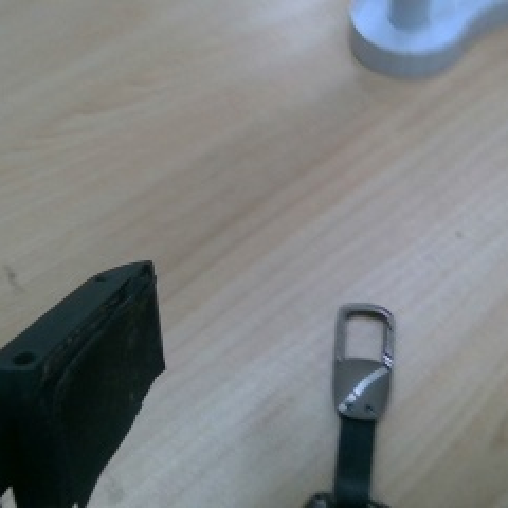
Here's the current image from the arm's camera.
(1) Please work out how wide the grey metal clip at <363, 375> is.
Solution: 2.1 cm.
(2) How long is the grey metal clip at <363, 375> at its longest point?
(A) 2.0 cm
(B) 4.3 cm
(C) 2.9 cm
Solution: B
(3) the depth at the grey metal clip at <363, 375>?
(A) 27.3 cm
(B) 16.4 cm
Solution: B
